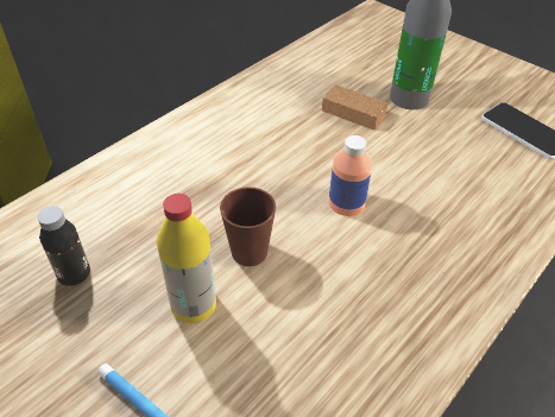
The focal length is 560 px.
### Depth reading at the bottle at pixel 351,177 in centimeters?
79.3

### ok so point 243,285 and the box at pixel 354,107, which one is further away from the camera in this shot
box at pixel 354,107

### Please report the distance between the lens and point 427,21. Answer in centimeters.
90.5

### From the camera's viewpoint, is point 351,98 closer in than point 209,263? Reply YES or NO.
NO

